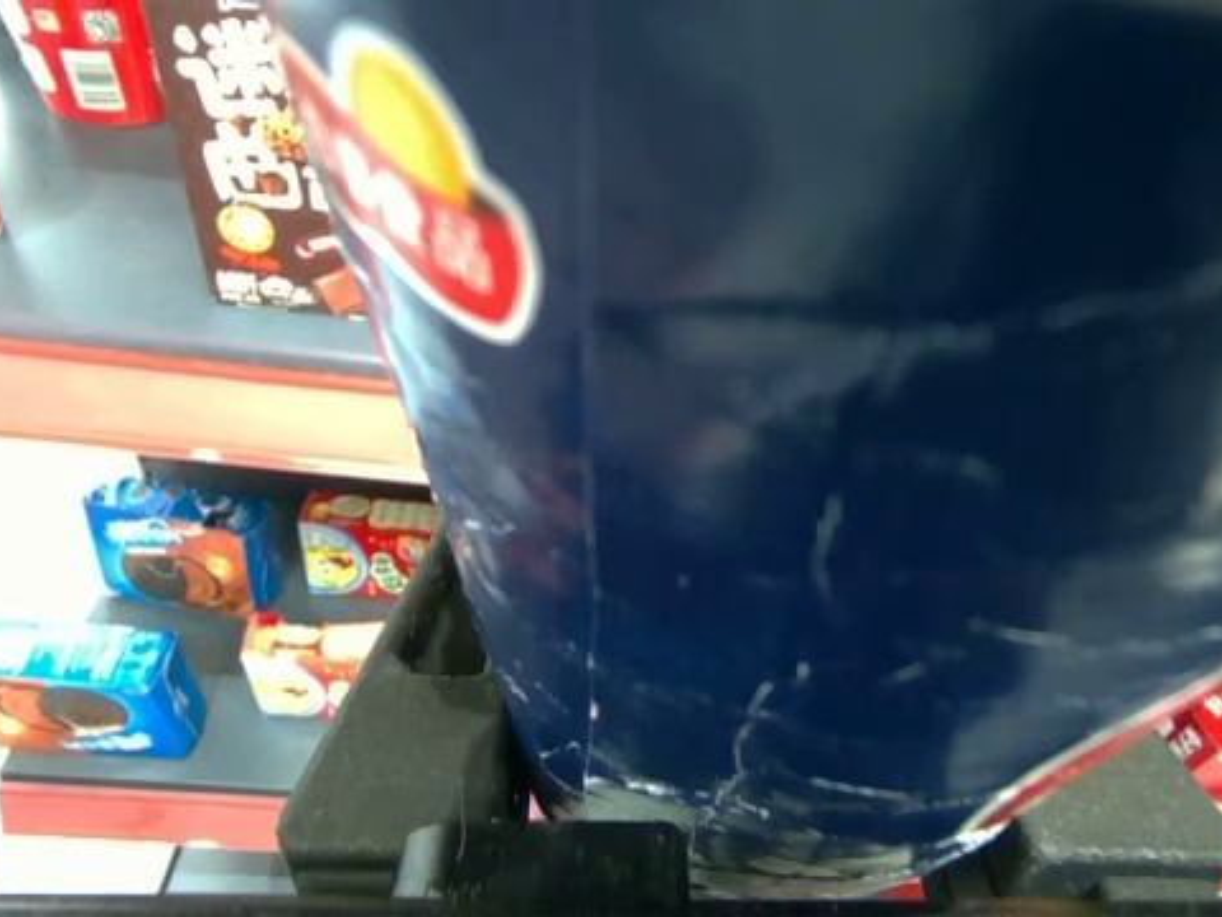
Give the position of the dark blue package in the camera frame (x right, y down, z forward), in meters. -0.352, 0.057, 0.652
